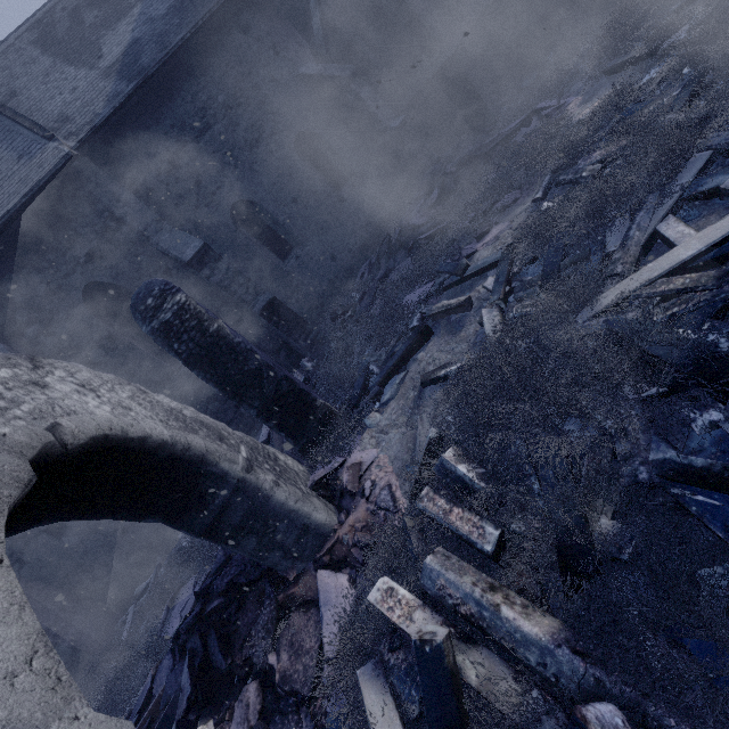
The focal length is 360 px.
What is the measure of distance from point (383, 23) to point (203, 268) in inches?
364

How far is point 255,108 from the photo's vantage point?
398 inches

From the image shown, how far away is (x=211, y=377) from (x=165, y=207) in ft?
20.2

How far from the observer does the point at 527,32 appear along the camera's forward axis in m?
9.29

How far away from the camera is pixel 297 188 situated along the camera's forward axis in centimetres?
1072

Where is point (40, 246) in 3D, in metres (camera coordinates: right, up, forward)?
(-7.24, 2.63, 8.14)

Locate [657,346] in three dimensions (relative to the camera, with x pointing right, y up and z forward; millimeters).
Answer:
(2188, 132, 2719)

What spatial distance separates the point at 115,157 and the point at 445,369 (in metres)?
9.69

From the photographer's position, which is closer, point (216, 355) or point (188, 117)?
point (216, 355)

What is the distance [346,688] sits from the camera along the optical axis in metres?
3.00

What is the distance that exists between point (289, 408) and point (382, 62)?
11775 millimetres

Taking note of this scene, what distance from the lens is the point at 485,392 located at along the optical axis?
362 cm

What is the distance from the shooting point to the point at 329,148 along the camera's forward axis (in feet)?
36.6

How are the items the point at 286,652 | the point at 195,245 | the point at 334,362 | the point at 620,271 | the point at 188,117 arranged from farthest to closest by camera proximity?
the point at 188,117 → the point at 195,245 → the point at 334,362 → the point at 286,652 → the point at 620,271

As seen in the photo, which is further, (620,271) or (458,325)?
(458,325)

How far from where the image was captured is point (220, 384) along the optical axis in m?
5.83

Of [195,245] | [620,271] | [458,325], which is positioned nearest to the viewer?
[620,271]

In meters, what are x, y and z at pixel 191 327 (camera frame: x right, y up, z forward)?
(-2.76, 0.59, 5.84)

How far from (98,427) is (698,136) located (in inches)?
239

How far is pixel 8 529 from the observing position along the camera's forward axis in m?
2.46

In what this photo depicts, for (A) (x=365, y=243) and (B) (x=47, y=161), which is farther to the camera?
(A) (x=365, y=243)

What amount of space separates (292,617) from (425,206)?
9.37 metres

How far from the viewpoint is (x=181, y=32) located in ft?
29.9
